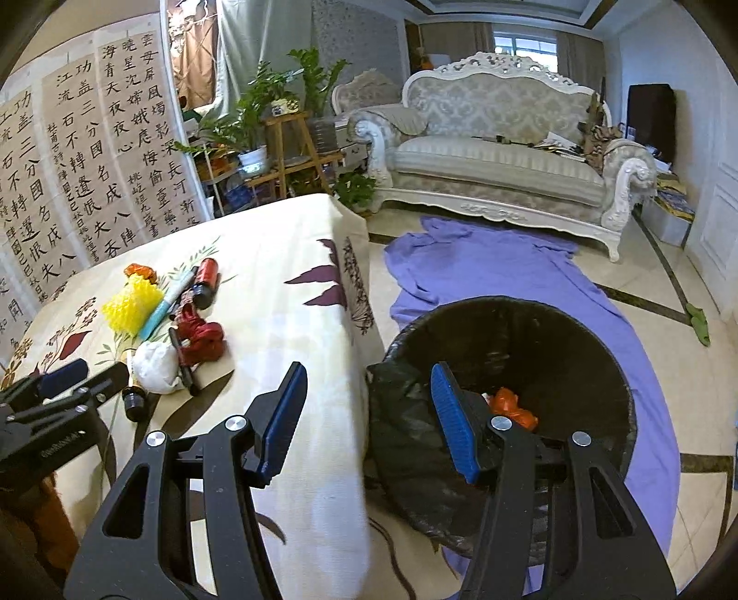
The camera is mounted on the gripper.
Estimate the real-world distance between pixel (193, 442) and pixel (347, 111). Answer in centimeters. Digits only.
Answer: 338.2
Estimate the distance between the camera and pixel (347, 111). Answer in centimeters. Digits only.
Answer: 268.7
Along the viewing direction, how far away is pixel (213, 341) (centimeters)? Digits only.
Answer: 19.0
What is the depth value of pixel (193, 442) (centimeters)? Digits only.
Answer: 6.8
How much distance separates the camera from pixel (336, 530) (centimeters)? Digits only.
Answer: 10.5
So how far away from us is pixel (275, 130) in this picture (centimeters)? Digits only.
Answer: 116.4
What's the camera's distance to pixel (599, 428) (centimeters)? Digits only.
Answer: 20.2
What depth would a depth sensor at the camera report for pixel (440, 383) (centimeters)? Digits only.
Answer: 10.7
